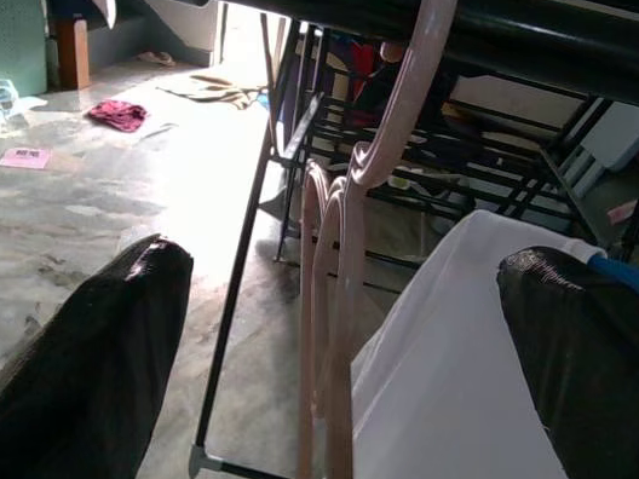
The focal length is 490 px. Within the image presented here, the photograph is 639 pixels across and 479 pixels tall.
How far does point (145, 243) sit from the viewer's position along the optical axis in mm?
91

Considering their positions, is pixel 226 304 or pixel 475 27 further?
pixel 226 304

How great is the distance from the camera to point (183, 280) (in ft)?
0.316

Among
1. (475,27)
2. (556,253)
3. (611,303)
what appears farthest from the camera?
(475,27)

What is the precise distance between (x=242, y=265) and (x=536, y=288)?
741mm

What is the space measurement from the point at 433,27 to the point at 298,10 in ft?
0.140

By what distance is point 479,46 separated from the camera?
13.8 centimetres

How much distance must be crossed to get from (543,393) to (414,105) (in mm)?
68

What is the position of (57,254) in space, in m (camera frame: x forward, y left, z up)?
(1.296, 0.699, -0.040)

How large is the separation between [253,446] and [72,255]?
2.383ft

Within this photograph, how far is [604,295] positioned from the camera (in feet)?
0.249

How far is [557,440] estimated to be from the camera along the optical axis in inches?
3.27

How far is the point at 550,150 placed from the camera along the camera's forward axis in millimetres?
1105

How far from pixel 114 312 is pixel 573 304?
0.069 m

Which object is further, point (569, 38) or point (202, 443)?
point (202, 443)

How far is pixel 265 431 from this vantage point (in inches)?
39.66

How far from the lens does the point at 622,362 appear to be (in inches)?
2.63

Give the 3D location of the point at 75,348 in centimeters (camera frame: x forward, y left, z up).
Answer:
(6.2, 3.1, -1.4)

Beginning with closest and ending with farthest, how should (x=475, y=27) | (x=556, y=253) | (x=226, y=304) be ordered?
(x=556, y=253) → (x=475, y=27) → (x=226, y=304)

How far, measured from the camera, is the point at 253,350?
46.46 inches

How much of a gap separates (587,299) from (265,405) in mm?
1054

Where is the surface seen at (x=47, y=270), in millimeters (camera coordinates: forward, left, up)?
(1237, 692, -79)

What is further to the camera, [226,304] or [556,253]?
[226,304]
